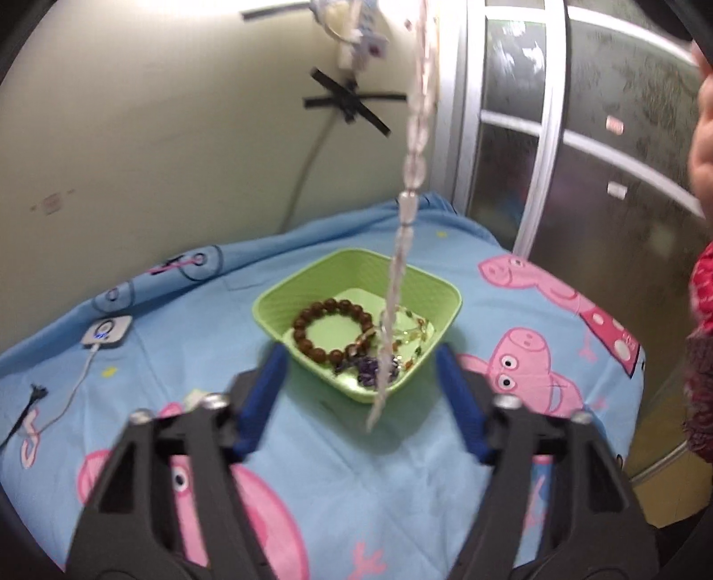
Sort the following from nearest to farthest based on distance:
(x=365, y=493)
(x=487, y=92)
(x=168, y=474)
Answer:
(x=168, y=474), (x=365, y=493), (x=487, y=92)

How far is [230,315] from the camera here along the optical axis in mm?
323

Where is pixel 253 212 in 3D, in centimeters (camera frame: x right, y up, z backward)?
(-17.0, 11.2, -40.9)

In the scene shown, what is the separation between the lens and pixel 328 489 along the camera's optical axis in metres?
0.167

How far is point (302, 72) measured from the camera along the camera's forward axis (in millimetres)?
330

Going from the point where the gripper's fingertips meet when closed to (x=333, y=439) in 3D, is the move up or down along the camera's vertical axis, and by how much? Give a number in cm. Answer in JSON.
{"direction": "down", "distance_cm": 9.8}

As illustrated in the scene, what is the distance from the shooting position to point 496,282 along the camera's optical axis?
38.5 centimetres

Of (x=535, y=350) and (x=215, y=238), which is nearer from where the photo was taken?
(x=535, y=350)

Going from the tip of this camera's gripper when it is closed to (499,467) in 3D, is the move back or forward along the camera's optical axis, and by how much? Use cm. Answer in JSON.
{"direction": "back", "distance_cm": 8.3}

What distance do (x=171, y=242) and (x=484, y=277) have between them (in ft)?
1.577

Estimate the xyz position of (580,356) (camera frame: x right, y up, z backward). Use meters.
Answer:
(0.288, -0.097, -0.263)

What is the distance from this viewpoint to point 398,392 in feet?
0.801

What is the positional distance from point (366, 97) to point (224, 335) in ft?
1.478

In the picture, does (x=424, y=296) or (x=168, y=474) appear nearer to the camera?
(x=168, y=474)

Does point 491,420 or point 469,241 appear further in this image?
point 469,241

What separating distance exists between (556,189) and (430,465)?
20.54 inches

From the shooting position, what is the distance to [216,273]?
0.366 m

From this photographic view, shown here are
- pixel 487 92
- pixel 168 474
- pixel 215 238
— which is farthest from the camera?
pixel 487 92

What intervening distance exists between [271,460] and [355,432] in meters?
0.077

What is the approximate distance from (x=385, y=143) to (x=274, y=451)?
1.759 ft

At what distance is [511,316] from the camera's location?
326 mm

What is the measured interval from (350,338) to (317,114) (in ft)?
1.158

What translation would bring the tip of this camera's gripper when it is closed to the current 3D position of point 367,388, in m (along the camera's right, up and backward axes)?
(0.008, -0.066, -0.116)

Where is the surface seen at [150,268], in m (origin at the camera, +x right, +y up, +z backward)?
(-0.316, 0.021, -0.327)

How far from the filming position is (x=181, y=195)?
0.318 metres

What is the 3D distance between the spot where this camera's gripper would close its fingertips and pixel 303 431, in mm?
132

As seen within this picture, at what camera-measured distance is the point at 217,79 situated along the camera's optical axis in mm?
261
